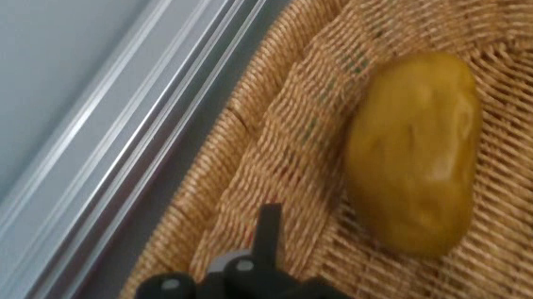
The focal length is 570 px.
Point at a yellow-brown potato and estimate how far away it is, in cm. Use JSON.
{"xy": [414, 154], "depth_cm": 24.1}
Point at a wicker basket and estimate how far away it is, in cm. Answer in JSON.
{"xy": [284, 110], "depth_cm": 26.6}
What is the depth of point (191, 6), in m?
0.45
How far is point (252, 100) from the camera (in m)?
0.24
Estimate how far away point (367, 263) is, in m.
0.27
